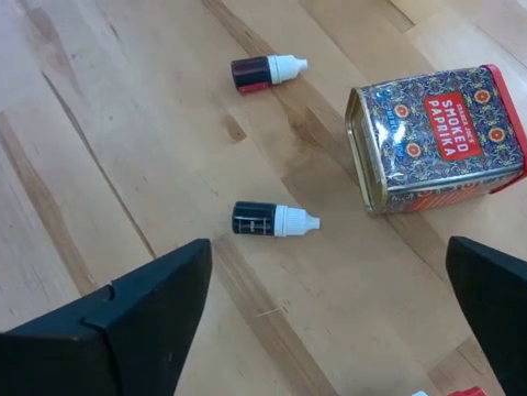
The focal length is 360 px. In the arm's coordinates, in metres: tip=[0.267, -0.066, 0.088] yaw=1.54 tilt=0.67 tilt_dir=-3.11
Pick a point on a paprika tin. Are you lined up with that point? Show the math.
Paprika tin: at (437, 139)
Where the gripper would land, going straight down: (330, 283)
Gap right in the image ≈ 0.055 m
Gap up in the image ≈ 0.069 m
Image right, in the arm's axes = (cos(yaw), sin(yaw)) = (cos(1.54), sin(1.54)) = (0.031, 1.000)
Image up, in the arm's axes = (-sin(yaw), cos(yaw)) = (-1.000, 0.031)
Move = gap right × image right + gap up × image up = 0.055 × (0.031, 1.000) + 0.069 × (-1.000, 0.031) = (-0.067, 0.057) m
New position = tip + move = (0.267, -0.066) + (-0.067, 0.057) = (0.200, -0.009) m
Distance to move = √((-0.067)² + 0.057²) = 0.088 m
Lined up (within 0.02 m)? 0.088 ≥ 0.02, so no
